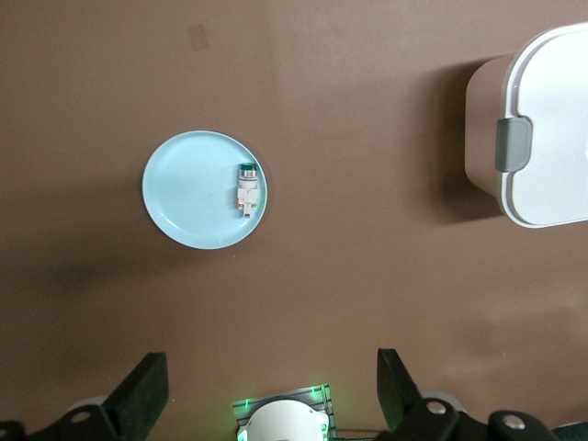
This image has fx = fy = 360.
(1) depth from camera for the blue plate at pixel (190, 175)
Solution: Maybe 54.0 cm.
(2) Does the blue plate appear on the right-hand side relative to the gripper? True or false?
Solution: False
(3) Going by the picture from the wrist, should the gripper shift up or shift down to point at the blue plate?
Solution: It has to go up to point at the blue plate.
